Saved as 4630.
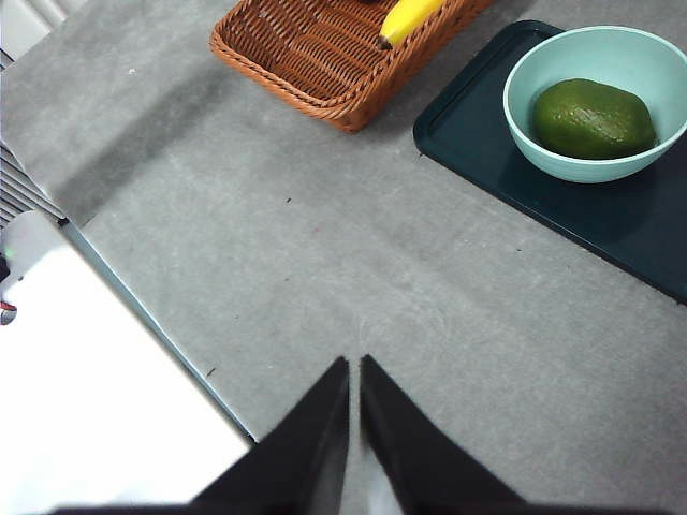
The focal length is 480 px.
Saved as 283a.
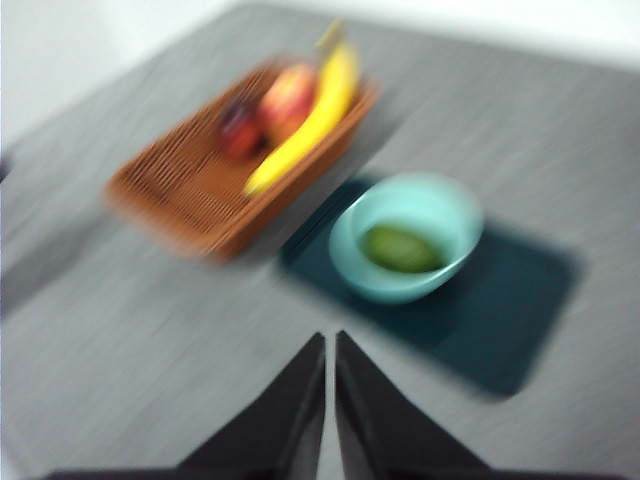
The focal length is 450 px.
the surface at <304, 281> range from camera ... 46cm
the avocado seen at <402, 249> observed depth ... 40cm
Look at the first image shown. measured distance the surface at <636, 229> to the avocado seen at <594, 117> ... 8cm
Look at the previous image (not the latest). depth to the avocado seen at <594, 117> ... 32cm
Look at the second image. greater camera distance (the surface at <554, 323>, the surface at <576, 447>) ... the surface at <554, 323>
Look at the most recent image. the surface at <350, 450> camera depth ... 9cm
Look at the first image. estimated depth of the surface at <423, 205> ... 39cm
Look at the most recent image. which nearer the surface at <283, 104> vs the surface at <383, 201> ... the surface at <383, 201>
